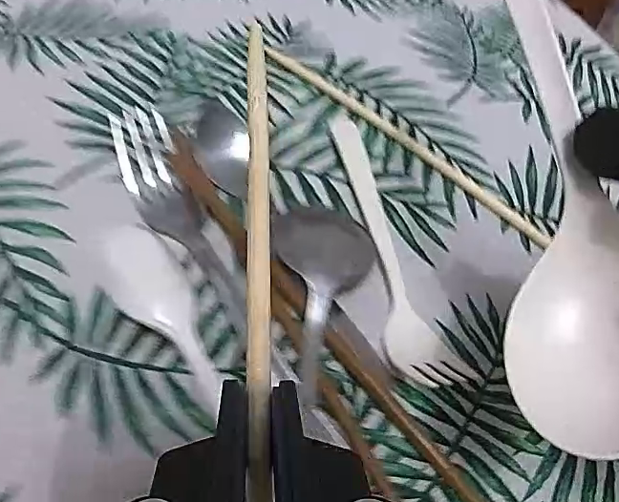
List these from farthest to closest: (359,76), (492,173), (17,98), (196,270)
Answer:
(359,76) → (492,173) → (17,98) → (196,270)

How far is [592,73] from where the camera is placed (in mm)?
386

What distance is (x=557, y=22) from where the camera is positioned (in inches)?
16.66

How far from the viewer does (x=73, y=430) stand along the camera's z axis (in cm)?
17.9

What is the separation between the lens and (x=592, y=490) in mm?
202

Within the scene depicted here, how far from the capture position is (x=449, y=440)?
204 mm

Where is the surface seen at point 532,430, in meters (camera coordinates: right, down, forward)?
(0.089, 0.070, 0.213)

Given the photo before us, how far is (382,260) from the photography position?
0.244 meters

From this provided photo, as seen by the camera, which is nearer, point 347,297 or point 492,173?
point 347,297

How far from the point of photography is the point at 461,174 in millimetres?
280

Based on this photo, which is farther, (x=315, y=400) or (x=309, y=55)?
(x=309, y=55)

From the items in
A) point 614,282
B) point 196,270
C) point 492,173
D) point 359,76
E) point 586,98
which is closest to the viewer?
point 614,282

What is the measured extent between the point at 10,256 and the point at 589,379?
208 millimetres

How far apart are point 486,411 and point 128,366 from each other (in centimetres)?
13.5

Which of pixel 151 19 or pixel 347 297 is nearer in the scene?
pixel 347 297

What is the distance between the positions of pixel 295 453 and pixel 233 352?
0.378ft

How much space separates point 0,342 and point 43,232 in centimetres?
5.1

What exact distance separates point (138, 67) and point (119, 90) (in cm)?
2.1

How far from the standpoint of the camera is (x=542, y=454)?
0.681 feet

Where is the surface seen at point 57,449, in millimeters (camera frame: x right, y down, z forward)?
(-82, 66, 173)

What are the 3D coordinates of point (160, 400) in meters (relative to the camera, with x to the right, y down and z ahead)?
(-0.051, 0.051, 0.192)

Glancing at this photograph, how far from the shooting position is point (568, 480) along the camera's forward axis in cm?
20.3

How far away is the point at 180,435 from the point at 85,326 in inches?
2.10
